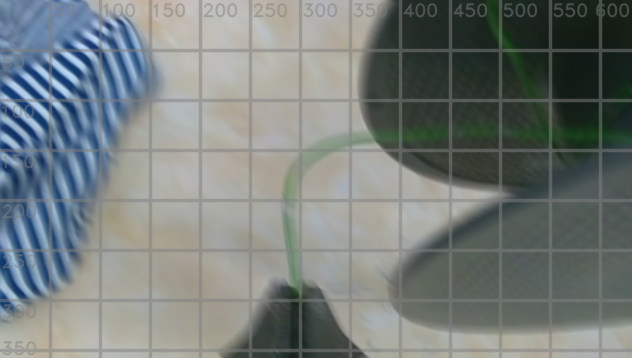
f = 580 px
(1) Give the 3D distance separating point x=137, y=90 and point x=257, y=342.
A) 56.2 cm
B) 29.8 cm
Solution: B
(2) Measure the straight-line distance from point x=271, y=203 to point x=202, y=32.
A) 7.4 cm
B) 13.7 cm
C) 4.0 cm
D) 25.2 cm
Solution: B
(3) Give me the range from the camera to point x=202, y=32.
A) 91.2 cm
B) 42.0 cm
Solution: B
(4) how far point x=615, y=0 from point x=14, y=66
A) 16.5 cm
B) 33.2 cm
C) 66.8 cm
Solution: B
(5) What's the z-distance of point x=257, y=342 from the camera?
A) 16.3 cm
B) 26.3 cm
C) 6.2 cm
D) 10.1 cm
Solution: D
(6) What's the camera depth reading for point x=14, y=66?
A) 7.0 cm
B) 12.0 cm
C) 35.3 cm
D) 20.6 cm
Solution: C
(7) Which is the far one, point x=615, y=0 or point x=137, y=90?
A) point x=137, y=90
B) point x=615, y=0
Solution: A
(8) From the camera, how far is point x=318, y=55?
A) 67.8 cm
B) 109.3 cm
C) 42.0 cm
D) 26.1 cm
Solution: C
